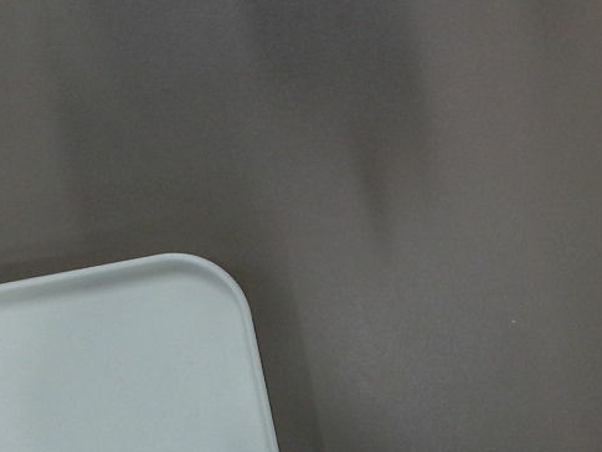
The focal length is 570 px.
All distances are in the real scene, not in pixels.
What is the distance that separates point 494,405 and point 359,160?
134 millimetres

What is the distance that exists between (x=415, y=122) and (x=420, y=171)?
0.89 inches

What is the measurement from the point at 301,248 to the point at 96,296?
0.322 feet

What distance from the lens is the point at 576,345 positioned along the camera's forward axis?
269 mm

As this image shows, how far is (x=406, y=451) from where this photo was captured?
27.7 centimetres

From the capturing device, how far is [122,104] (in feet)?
0.855

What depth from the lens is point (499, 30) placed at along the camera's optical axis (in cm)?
25.3

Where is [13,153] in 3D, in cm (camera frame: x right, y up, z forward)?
(-13.1, 3.3, 26.4)

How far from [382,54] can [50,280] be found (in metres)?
0.182

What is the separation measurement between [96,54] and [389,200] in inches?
5.79

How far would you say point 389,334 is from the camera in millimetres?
270

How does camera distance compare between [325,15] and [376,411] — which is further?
[376,411]

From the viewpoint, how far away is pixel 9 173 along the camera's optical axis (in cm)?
26.5

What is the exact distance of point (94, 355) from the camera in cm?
27.3

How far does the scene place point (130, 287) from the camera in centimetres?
26.9

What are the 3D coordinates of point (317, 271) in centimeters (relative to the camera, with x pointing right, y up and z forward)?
(0.8, -2.1, 26.8)

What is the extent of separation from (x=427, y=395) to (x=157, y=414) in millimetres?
130

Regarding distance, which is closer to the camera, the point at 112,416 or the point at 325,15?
the point at 325,15

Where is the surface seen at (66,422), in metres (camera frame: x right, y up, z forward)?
(-0.112, -0.094, 0.277)

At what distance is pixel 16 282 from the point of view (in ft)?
0.867
